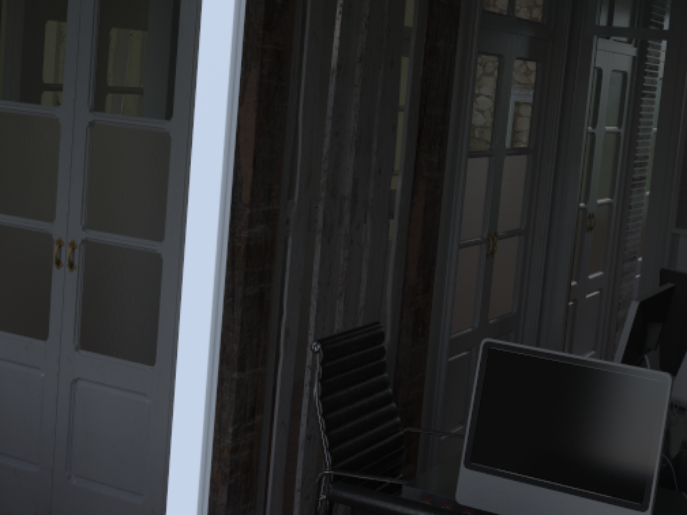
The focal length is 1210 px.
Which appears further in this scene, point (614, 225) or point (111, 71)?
point (614, 225)

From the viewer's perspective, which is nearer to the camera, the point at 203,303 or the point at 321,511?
the point at 203,303

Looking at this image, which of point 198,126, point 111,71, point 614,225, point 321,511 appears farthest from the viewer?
point 614,225

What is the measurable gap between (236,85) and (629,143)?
724 cm

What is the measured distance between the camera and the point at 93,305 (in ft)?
14.7

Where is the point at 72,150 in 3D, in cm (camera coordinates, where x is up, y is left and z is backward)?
(39, 99, -443)

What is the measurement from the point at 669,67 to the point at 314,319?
2627 millimetres

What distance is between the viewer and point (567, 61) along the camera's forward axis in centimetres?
616

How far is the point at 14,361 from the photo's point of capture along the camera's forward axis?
4681mm

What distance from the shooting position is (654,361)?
399cm

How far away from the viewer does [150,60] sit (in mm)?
4246

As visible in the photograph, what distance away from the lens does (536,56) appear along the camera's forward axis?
5877 mm

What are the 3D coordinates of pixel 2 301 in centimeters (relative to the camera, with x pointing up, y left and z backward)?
(-17, 131, -469)

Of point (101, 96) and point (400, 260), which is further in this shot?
point (400, 260)

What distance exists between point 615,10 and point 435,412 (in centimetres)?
231

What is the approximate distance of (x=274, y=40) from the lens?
3.74 metres

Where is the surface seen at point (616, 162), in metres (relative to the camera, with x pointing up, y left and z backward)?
(0.59, -1.69, -7.39)

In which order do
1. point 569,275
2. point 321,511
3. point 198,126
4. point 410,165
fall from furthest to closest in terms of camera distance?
1. point 569,275
2. point 410,165
3. point 321,511
4. point 198,126

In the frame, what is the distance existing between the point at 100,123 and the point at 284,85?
0.89 metres

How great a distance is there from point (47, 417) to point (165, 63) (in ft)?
4.68

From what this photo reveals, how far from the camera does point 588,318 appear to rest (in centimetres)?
734

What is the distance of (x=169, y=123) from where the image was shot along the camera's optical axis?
421 centimetres

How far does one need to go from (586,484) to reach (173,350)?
6.06 feet
